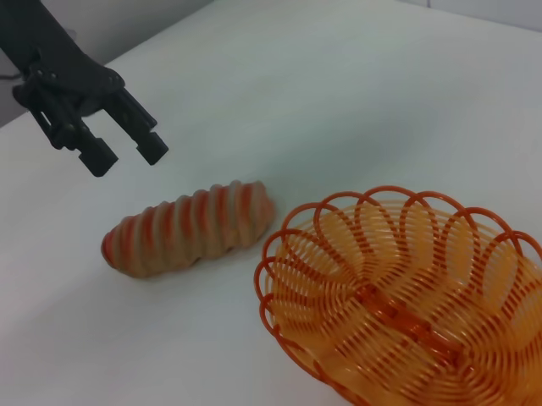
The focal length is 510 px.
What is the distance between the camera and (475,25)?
0.557 metres

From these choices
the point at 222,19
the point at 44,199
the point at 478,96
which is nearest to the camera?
the point at 478,96

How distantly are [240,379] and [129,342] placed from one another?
0.108 metres

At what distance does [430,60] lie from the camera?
1.769ft

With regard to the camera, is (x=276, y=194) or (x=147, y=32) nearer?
(x=276, y=194)

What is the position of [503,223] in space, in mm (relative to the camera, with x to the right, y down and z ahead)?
(156, 13, 355)

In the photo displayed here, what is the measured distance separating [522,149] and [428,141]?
0.076m

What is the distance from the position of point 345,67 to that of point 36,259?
15.50 inches

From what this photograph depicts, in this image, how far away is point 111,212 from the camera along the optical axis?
1.781 ft

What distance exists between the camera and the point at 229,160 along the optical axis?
0.537 m

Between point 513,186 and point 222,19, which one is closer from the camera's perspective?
point 513,186

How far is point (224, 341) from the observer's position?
0.369 m

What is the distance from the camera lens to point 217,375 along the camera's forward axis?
0.351m

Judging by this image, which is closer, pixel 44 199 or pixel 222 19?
pixel 44 199

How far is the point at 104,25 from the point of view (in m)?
0.834

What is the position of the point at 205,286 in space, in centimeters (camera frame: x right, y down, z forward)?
(-5.8, 6.7, 41.6)

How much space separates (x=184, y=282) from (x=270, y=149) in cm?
17.1

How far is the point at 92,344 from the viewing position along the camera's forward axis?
16.28 inches

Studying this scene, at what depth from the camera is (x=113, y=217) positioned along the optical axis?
0.534m

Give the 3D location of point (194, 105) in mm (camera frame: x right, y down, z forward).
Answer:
(-105, -127, 656)

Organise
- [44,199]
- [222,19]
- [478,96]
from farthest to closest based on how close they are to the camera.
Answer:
1. [222,19]
2. [44,199]
3. [478,96]

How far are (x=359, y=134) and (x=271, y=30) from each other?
319 mm

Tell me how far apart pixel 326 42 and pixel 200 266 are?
36.0 cm
